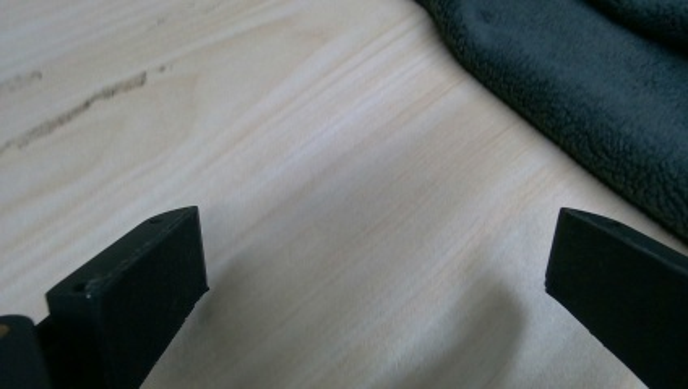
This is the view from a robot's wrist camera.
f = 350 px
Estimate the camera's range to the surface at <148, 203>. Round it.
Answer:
11 cm
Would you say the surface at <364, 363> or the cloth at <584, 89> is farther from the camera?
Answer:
the cloth at <584, 89>
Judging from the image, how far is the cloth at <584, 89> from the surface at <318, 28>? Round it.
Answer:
10 cm
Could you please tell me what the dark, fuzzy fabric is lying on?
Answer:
A pale wood-grain surface
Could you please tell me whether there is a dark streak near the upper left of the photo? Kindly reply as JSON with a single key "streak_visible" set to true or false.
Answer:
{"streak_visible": true}
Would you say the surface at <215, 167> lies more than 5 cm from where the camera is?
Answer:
yes
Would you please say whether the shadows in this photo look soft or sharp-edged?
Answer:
Soft and blurry
